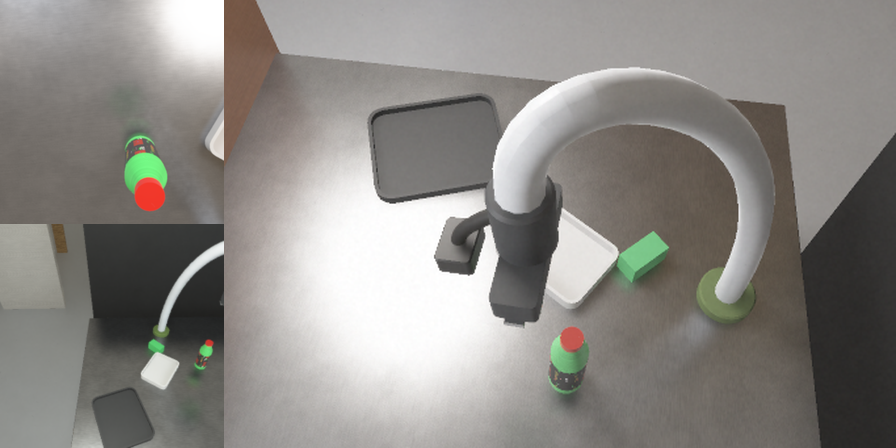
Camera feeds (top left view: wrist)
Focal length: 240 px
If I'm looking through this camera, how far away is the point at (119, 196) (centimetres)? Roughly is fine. I'd say 41 cm.
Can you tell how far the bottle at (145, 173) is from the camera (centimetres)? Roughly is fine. It's 26 cm away.
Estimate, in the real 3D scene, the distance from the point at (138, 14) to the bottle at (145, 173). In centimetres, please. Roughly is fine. They're about 25 cm apart.
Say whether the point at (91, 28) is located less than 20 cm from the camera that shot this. no
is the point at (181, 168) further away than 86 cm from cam no
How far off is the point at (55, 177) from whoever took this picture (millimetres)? 410 mm, roughly.
